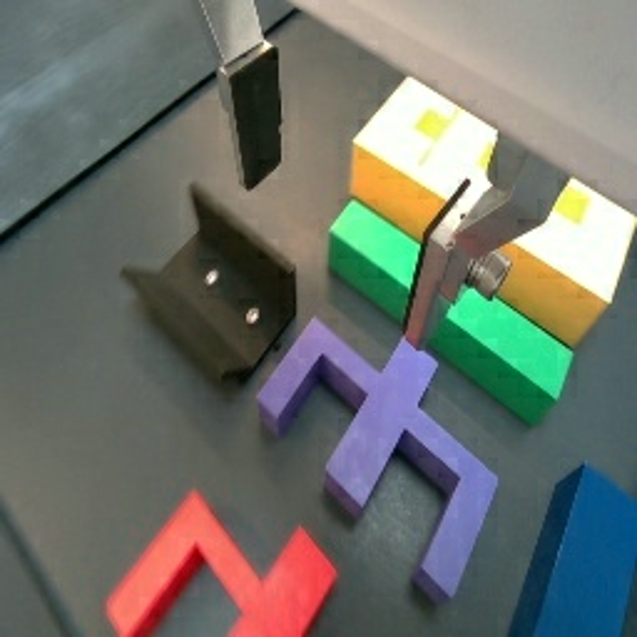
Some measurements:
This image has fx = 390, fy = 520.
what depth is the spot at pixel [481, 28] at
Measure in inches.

2.4 inches

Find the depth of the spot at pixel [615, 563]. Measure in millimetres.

225 millimetres

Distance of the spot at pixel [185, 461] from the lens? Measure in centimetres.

28.8 centimetres

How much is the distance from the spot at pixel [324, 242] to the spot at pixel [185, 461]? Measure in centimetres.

19.6 centimetres

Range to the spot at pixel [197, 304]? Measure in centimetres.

34.1 centimetres

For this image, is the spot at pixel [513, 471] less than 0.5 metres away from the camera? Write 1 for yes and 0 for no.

1

